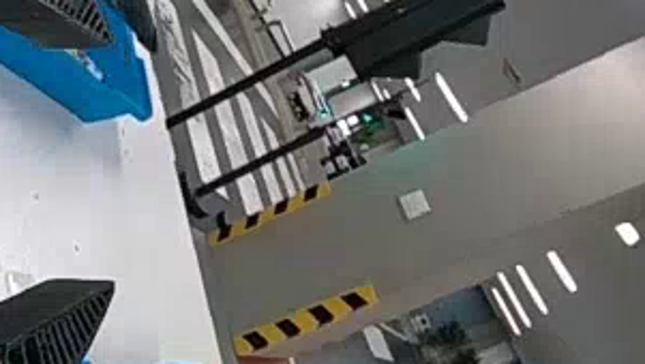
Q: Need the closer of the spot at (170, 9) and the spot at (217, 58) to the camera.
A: The spot at (170, 9)
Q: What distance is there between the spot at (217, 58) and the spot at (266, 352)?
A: 3.83 metres
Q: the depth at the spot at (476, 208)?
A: 2.39 metres
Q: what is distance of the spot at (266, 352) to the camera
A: 2.61 metres
